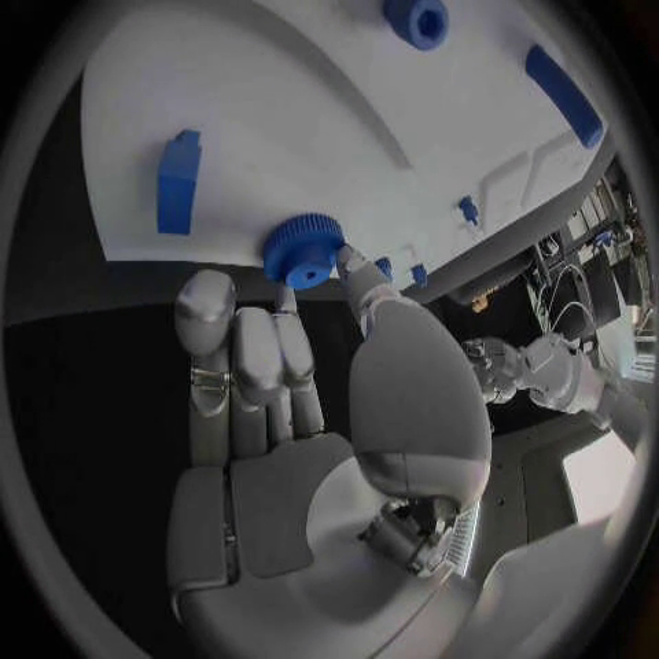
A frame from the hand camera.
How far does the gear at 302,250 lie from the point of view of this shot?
approx. 4.2 in

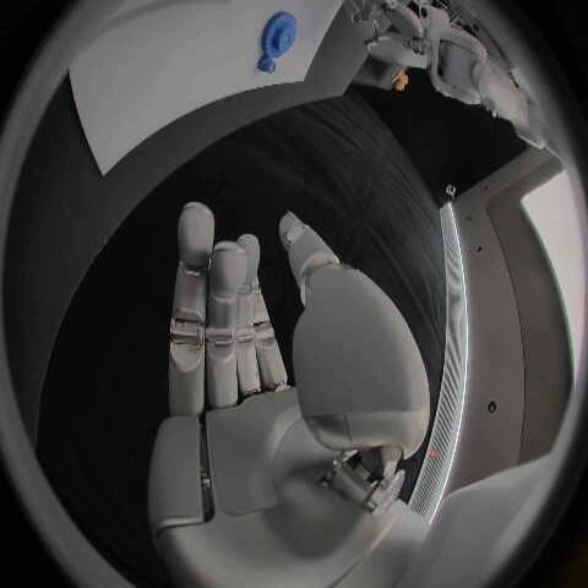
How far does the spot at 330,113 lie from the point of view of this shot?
approx. 41.4 in

